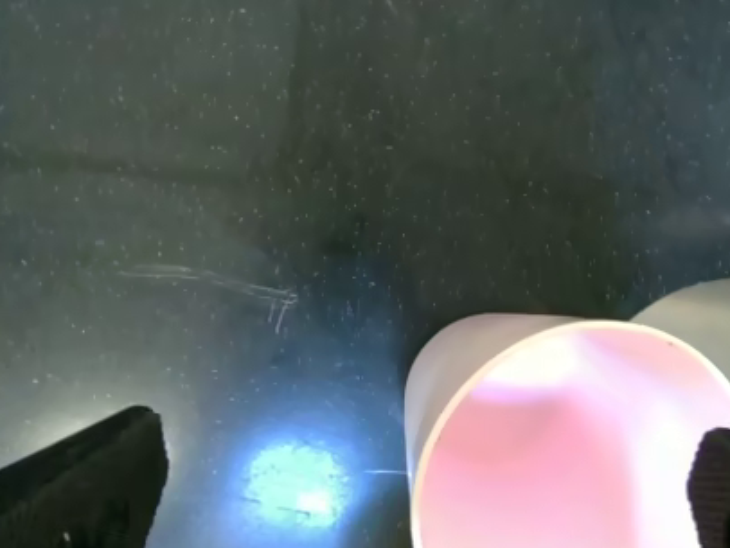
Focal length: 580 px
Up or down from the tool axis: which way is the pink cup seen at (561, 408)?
Down
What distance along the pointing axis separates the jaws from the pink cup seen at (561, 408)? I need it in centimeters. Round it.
Approximately 9 cm
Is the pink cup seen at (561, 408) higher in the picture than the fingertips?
Yes
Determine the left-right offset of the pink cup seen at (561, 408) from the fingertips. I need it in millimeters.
Right by 49 mm
